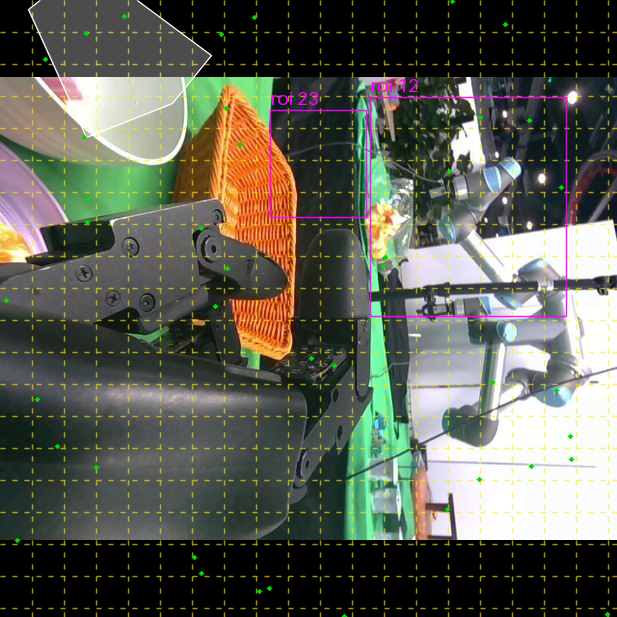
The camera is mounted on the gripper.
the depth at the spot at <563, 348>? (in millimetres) about 1413 mm
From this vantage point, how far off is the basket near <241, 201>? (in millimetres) about 543 mm
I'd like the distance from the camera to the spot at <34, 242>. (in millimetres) about 261 mm
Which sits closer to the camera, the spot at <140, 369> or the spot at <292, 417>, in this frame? the spot at <140, 369>
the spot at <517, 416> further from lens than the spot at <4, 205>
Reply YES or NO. YES
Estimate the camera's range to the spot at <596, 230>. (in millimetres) about 1688 mm
